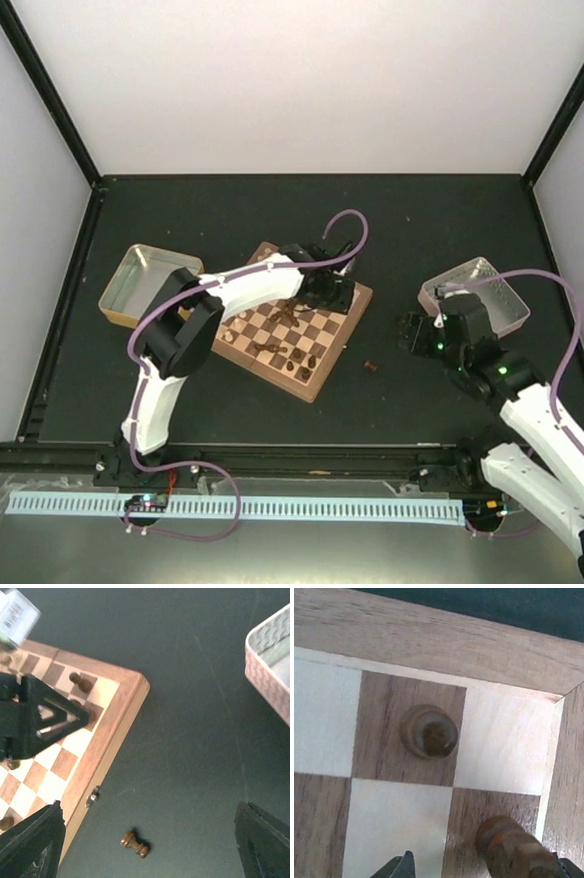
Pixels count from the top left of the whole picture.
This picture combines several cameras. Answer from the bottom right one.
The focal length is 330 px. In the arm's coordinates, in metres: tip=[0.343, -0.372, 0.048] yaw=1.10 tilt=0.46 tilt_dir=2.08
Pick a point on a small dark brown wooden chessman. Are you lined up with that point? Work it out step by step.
Small dark brown wooden chessman: at (518, 866)
Spot straight below the gripper: (482, 874)
Error right in the picture: about 0.003 m
Error up in the picture: about 0.009 m
Picture right, in the arm's axes = (cos(yaw), sin(yaw)) = (cos(1.10), sin(1.10)) = (0.454, 0.891)
Picture up, in the arm's axes = (-sin(yaw), cos(yaw)) = (-0.891, 0.454)
Move = error right * picture right + error up * picture up = 0.003 * (0.454, 0.891) + 0.009 * (-0.891, 0.454) = (-0.007, 0.007) m
New position = tip + move = (0.343, -0.372) + (-0.007, 0.007) = (0.336, -0.365) m
Distance to move = sqrt((-0.007)^2 + 0.007^2) = 0.010 m
Lined up (within 0.02 m)? 0.010 < 0.02, so yes
